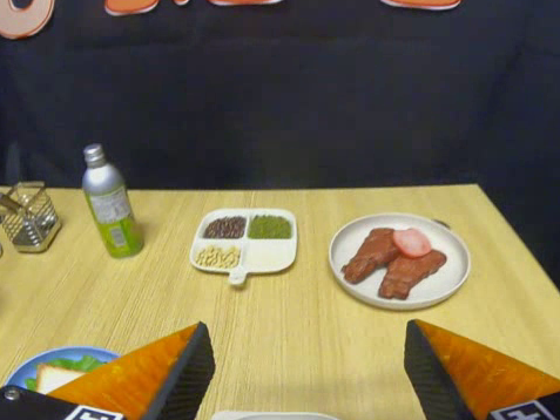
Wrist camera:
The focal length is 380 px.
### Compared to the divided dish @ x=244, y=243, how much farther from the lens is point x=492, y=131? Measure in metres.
0.114 m

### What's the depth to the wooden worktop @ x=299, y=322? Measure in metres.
0.449 m

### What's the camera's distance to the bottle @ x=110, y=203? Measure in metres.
0.509 m

